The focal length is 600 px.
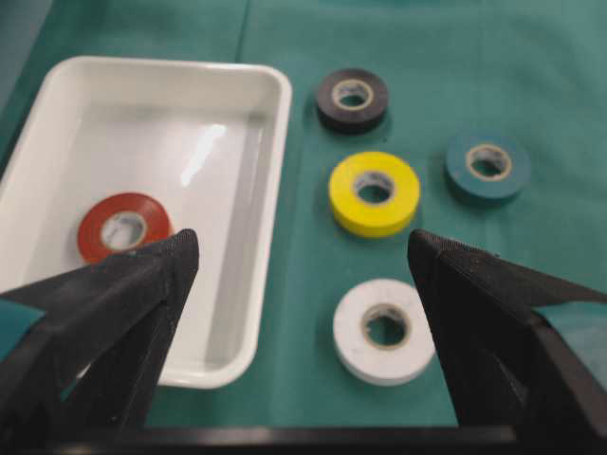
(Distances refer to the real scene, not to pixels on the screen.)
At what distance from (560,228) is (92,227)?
381 mm

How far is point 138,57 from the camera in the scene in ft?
1.998

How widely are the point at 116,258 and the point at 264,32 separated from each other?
528 millimetres

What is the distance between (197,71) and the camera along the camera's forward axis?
21.52 inches

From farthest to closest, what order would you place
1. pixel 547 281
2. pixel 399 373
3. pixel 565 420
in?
pixel 399 373, pixel 547 281, pixel 565 420

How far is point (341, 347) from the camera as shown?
0.431 metres

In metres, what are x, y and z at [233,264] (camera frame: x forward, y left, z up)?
(0.488, 0.051, -0.034)

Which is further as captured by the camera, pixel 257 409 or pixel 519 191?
pixel 519 191

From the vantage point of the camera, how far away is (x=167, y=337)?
0.145 m

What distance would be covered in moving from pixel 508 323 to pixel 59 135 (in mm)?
520

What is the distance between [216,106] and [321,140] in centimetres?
10.5

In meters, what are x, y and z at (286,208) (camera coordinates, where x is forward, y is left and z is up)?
(0.515, 0.008, 0.012)

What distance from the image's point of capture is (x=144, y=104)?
0.576m

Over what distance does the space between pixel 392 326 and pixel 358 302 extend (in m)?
0.033

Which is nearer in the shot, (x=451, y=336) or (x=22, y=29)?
(x=451, y=336)

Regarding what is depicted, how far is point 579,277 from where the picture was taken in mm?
475

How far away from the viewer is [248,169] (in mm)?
536

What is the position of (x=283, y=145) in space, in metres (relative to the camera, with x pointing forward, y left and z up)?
(0.503, 0.011, 0.064)

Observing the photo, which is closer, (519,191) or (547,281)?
(547,281)

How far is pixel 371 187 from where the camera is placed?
20.53 inches

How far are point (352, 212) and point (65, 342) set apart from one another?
0.403 meters

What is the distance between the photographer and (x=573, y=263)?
1.579 feet

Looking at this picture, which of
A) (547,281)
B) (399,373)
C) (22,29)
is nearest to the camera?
(547,281)
